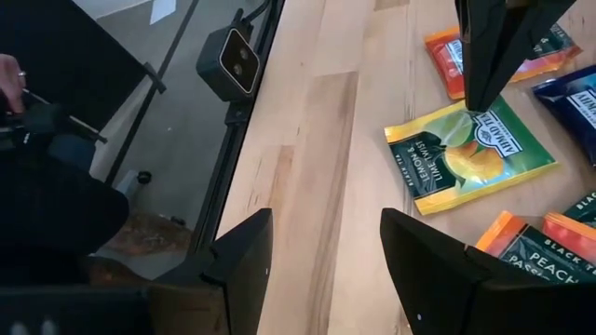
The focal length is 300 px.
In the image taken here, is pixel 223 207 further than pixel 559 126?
Yes

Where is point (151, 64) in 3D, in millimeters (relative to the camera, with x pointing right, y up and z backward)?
(-1071, 731, -2083)

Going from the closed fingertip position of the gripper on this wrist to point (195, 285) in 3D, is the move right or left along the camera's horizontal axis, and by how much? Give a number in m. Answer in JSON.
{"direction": "left", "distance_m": 0.031}

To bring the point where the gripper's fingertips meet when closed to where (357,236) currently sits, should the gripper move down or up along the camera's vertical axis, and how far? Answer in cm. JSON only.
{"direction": "down", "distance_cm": 2.3}

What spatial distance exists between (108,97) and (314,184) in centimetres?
199.2

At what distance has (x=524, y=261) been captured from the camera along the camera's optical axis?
13.9cm

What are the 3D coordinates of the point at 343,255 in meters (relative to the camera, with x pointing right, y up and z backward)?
(0.023, -0.052, -0.182)

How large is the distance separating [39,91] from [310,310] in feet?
6.225

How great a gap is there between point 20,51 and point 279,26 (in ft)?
5.553

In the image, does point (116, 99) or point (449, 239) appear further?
point (116, 99)

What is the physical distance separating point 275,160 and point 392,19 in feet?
0.526

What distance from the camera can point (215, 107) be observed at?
162.0cm

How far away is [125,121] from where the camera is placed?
186.3 cm

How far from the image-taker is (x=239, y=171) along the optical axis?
0.803 feet

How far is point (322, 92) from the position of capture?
0.822ft

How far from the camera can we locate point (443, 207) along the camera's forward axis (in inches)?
6.76

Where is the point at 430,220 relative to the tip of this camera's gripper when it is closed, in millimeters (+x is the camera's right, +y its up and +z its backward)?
(62, -11, -63)

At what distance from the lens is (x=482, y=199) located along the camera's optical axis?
16.7cm

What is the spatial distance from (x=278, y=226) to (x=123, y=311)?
176 mm

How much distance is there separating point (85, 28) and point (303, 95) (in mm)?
1876

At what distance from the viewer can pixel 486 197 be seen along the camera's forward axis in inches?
6.56

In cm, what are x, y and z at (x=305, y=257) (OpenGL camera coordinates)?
(0.1, -5.6, -19.1)

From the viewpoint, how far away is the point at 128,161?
166.9 centimetres

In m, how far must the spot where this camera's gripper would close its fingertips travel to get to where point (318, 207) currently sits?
0.095

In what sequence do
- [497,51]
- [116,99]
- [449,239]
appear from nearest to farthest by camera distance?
[449,239] → [497,51] → [116,99]

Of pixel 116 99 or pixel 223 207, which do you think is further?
pixel 116 99

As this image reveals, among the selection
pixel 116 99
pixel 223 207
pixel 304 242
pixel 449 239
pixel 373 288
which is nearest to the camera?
pixel 449 239
